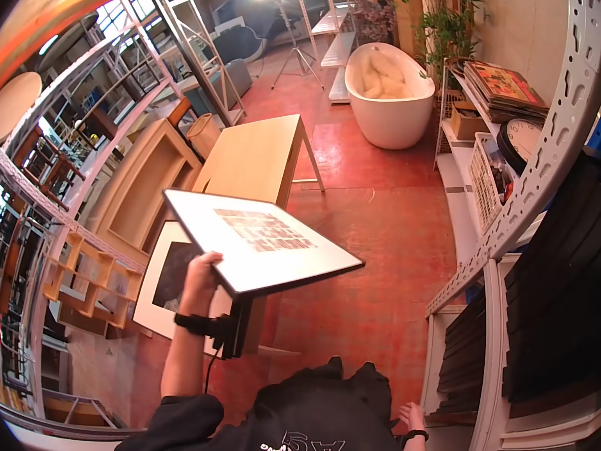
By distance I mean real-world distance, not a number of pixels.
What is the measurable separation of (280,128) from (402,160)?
3.762ft

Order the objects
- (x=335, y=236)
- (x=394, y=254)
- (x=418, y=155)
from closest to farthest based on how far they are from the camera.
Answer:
(x=394, y=254)
(x=335, y=236)
(x=418, y=155)

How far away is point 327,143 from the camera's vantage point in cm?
221.6

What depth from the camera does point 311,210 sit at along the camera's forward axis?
1.891 meters

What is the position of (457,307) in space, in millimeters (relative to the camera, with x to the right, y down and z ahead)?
(918, 489, 1131)

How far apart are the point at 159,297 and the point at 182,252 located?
0.693 ft

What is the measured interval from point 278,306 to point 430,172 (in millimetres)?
1569

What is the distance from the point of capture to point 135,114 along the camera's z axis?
1703 millimetres

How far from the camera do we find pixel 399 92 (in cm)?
209.1

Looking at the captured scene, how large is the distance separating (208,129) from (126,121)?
3.139 feet

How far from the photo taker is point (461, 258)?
109.6cm

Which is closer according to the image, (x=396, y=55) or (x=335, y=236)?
(x=335, y=236)

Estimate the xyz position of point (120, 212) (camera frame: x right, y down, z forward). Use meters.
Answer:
(-1.611, -0.106, 1.693)

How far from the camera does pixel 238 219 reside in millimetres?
692

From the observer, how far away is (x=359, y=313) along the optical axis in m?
1.350

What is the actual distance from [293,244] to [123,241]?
188.7 centimetres

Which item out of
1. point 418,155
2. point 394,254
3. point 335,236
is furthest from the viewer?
point 418,155

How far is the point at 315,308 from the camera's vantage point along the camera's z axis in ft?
4.686

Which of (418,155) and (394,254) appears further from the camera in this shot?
(418,155)

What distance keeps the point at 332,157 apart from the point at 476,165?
1.348 m

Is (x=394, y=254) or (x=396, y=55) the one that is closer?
(x=394, y=254)

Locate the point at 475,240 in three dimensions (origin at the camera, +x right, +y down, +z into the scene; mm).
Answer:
(856, 79, 944)

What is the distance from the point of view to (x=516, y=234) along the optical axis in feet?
1.135
